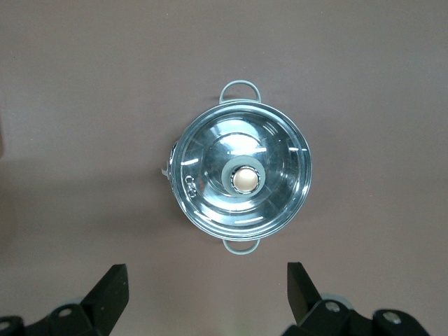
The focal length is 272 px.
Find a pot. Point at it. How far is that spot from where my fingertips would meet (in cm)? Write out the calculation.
Where the fingertips would meet: pixel (207, 267), depth ≈ 16.4 cm
Pot: pixel (240, 179), depth ≈ 40.8 cm
Forward = object depth - fingertip depth = 40.8 - 16.4 = 24.4 cm
Right of the fingertips ≈ 3.3 cm
Down from the fingertips ≈ -4.5 cm
Straight-line distance = √(forward² + right² + down²) = √(24.4² + 3.3² + (-4.5)²) = 25.0 cm
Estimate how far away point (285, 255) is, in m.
0.628
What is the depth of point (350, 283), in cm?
64.7
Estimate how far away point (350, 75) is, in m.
0.576
